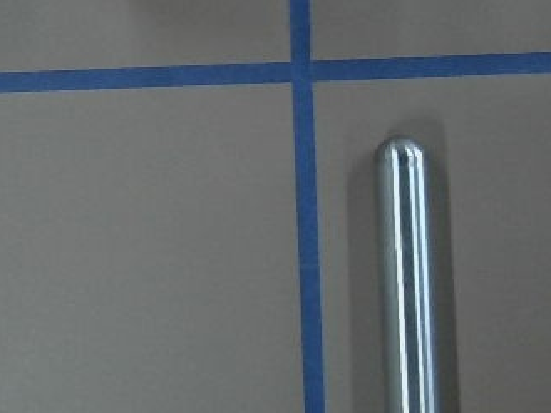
The actual distance between the spot at (550,246) and the spot at (136,398) is close to 208 millimeters.
From the viewpoint of this photo, the spot at (123,303) is 376 millimeters away.
The distance between the lens and the spot at (156,121) is 365 millimeters.
